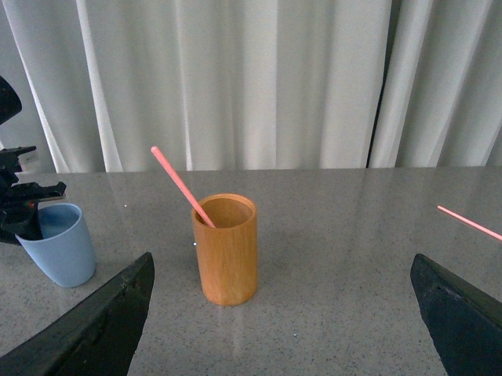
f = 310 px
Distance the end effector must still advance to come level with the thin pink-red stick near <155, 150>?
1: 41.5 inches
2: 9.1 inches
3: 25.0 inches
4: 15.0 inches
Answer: 2
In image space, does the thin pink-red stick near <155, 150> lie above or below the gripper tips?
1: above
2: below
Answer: 1
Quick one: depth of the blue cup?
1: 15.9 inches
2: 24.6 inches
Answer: 1
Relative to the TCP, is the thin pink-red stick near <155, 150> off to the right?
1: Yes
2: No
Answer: 2
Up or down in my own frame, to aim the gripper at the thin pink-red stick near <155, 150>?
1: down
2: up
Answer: 1
